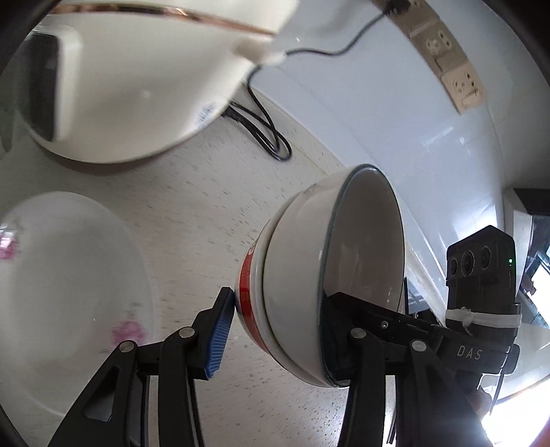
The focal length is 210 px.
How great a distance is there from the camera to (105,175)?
16.4 centimetres

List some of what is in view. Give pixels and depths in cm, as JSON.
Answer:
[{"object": "speckled counter", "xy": [193, 206], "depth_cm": 22.7}]

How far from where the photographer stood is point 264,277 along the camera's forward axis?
0.09 metres

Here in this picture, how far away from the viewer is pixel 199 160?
0.26 m

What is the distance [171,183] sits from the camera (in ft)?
0.72

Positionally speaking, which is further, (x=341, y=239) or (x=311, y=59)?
(x=311, y=59)

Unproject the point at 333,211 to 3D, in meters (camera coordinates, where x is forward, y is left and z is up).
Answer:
(0.076, -0.023, 0.008)

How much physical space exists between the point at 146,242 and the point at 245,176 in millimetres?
171

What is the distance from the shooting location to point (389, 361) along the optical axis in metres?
0.06

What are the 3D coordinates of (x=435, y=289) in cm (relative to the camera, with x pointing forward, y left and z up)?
(61.0, -62.5, -21.3)

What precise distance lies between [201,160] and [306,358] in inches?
10.20

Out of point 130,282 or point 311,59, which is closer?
point 130,282

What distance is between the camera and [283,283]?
8.2cm

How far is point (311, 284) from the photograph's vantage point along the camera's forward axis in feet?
0.24

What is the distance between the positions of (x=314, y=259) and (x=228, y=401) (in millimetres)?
191

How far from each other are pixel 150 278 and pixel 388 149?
428mm

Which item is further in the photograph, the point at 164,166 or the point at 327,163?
the point at 327,163

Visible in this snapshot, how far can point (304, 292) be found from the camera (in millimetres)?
74
